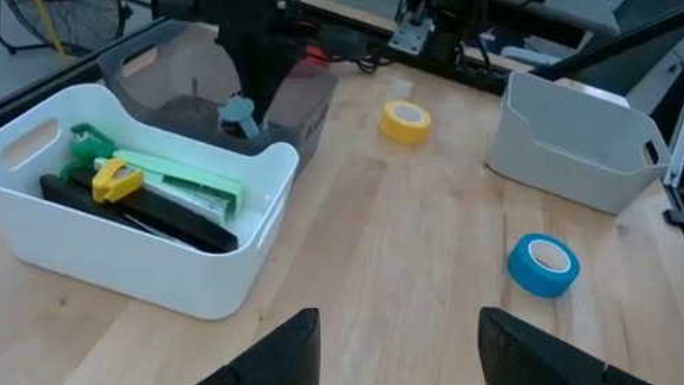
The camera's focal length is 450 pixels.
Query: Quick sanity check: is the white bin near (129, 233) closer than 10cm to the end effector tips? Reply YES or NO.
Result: NO.
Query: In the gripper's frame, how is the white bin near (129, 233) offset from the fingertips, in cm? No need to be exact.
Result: Left by 15cm / down by 3cm / forward by 16cm.
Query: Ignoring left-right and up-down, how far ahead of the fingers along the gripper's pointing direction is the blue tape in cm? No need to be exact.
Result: Roughly 30cm.
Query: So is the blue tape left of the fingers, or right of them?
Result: Right.
